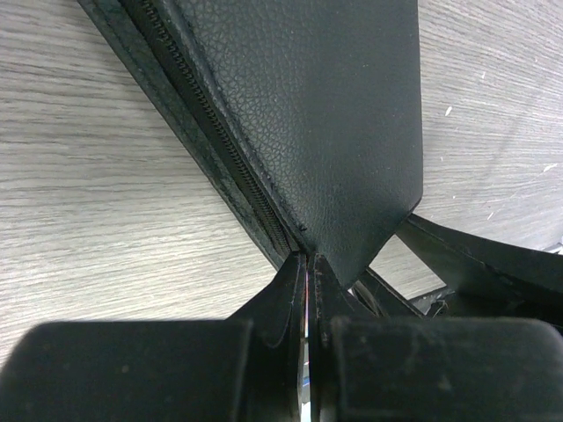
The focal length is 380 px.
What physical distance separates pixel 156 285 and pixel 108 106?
0.09 metres

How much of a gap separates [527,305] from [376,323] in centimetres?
18.8

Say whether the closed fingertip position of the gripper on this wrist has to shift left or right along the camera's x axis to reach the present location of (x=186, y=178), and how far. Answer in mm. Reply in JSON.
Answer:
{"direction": "left", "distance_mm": 46}

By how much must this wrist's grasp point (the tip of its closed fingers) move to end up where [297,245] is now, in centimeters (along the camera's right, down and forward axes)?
(-0.2, -0.4, 0.7)

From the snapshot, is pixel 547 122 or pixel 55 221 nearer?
pixel 55 221

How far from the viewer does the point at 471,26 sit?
0.19m

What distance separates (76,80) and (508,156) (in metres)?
0.31

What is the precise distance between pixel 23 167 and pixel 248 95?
72 mm

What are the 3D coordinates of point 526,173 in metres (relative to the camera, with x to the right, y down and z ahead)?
(0.237, -0.036, 0.348)

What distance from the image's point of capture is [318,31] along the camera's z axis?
0.418ft

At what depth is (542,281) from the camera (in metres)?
0.16

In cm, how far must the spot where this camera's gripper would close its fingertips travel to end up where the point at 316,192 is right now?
2.7

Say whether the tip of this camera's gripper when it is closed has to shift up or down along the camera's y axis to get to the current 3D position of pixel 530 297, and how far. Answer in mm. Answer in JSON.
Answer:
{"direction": "down", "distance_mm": 23}

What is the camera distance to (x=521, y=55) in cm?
22.6

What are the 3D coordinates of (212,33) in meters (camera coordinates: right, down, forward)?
(-0.020, -0.051, 0.111)

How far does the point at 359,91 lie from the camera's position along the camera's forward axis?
5.85 inches

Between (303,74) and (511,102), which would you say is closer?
(303,74)

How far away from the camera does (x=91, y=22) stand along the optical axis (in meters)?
0.11

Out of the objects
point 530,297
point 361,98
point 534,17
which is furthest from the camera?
point 534,17

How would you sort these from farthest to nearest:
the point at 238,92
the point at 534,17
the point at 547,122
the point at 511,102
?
the point at 547,122, the point at 511,102, the point at 534,17, the point at 238,92

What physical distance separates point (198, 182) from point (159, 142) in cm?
2.5

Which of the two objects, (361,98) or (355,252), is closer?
(361,98)

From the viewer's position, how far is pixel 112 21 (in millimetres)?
106

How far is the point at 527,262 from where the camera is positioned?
17.4 centimetres

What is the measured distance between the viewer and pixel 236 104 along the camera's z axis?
0.12 m

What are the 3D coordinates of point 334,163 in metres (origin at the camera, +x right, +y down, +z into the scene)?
(0.022, -0.019, 0.153)
